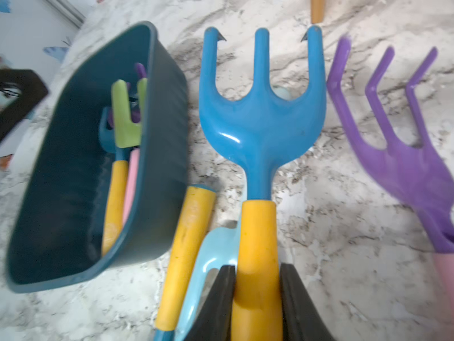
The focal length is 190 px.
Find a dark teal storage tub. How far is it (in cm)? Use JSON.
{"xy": [55, 246], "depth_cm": 19.3}
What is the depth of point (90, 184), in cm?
24.1
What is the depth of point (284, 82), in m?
0.190
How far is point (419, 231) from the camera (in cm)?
11.5
